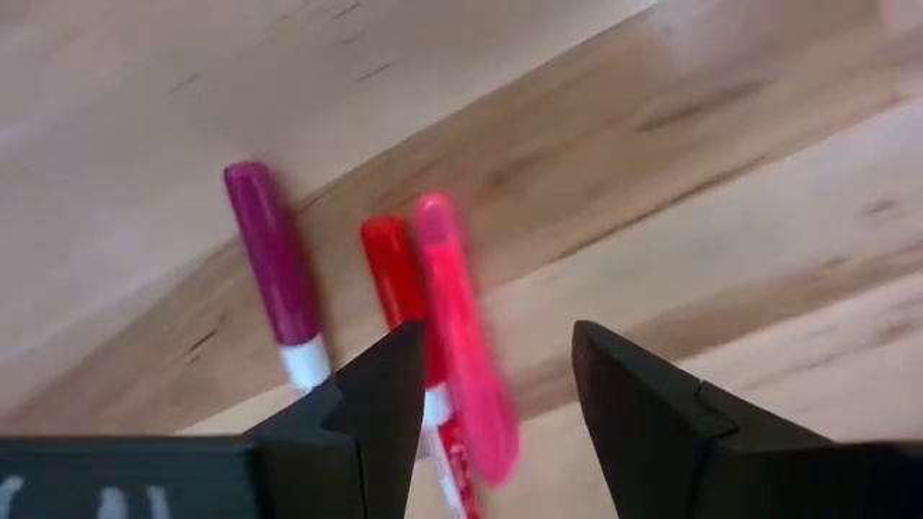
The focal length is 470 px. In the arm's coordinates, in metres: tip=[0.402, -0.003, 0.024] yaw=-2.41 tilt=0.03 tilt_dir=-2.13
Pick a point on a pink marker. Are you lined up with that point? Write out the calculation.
Pink marker: pixel (267, 231)
Going straight down, the gripper lands at: (500, 310)
Offset right in the picture ≈ -0.058 m
Offset up in the picture ≈ 0.024 m
Picture right, in the arm's axes = (cos(yaw), sin(yaw)) = (cos(-2.41), sin(-2.41)) = (-0.744, -0.668)
Picture up, in the arm's axes = (-sin(yaw), cos(yaw)) = (0.668, -0.744)
Move = offset right × picture right + offset up × picture up = -0.058 × (-0.744, -0.668) + 0.024 × (0.668, -0.744) = (0.059, 0.021) m
Goal = tip + move = (0.402, -0.003) + (0.059, 0.021) = (0.461, 0.018) m
Distance to move = √(0.059² + 0.021²) = 0.063 m
Lined up (within 0.02 m)? 0.063 ≥ 0.02, so no
